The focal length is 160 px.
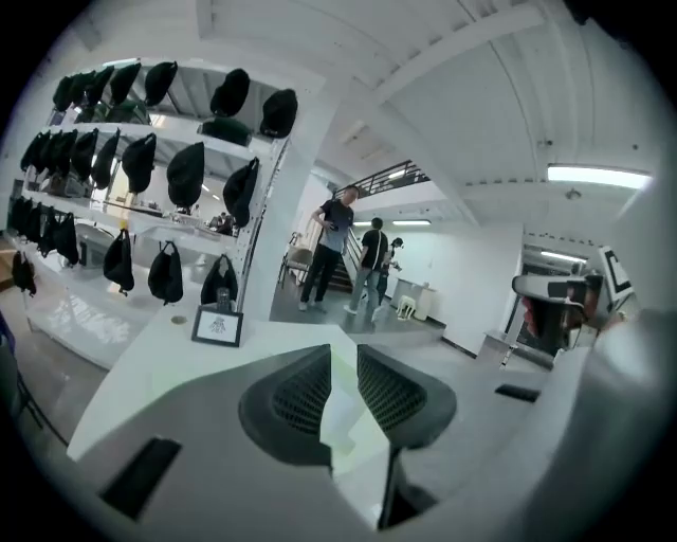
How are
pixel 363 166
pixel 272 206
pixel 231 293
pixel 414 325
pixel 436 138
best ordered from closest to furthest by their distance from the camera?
1. pixel 231 293
2. pixel 272 206
3. pixel 436 138
4. pixel 414 325
5. pixel 363 166

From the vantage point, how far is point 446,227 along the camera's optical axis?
3309 mm

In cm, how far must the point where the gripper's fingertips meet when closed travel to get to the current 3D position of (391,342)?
238.9

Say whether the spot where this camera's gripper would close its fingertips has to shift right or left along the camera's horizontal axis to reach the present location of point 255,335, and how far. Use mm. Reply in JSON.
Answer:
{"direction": "left", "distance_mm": 321}

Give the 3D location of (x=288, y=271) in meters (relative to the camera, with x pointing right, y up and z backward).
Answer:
(-1.276, -0.067, -3.773)

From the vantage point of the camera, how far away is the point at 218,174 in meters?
0.856

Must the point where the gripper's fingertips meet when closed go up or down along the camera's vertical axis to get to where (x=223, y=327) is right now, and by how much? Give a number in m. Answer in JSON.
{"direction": "down", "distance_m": 0.132}

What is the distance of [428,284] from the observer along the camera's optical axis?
3.263 meters

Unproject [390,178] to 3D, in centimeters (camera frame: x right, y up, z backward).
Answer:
(134.9, 243.6, -385.8)

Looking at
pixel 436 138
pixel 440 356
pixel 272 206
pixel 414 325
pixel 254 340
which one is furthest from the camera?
pixel 414 325

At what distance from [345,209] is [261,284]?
1453mm

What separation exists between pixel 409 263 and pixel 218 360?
426.1cm

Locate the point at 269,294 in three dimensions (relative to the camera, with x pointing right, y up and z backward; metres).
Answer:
(-0.550, -0.201, -1.159)

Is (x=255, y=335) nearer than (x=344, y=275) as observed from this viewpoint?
Yes

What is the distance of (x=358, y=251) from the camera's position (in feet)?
13.913

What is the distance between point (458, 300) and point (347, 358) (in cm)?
335.4

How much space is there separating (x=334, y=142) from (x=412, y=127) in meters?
5.031

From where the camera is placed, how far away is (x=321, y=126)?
3.364 ft

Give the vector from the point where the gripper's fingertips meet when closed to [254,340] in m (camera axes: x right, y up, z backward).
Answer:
(-0.309, -0.197, -0.380)

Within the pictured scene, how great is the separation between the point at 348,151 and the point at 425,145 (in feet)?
16.648

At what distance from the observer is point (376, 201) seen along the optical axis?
400.7cm

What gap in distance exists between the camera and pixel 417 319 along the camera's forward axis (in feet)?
10.396

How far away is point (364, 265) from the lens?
8.059 feet

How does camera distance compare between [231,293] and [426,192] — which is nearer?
[231,293]

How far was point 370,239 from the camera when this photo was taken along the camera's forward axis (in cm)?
238.9

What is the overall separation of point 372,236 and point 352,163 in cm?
502.9
